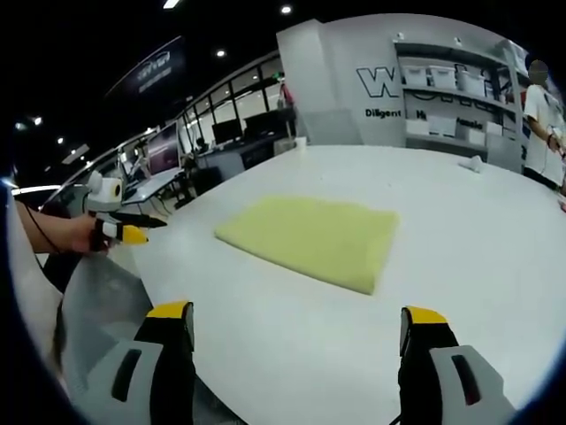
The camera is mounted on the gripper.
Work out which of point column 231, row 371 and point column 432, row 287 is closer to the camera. Point column 231, row 371 is the nearer one.
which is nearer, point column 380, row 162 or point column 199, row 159 Point column 380, row 162 is closest.
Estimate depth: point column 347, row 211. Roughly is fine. I'd say 16 inches.
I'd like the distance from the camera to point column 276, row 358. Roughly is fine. About 7 inches.
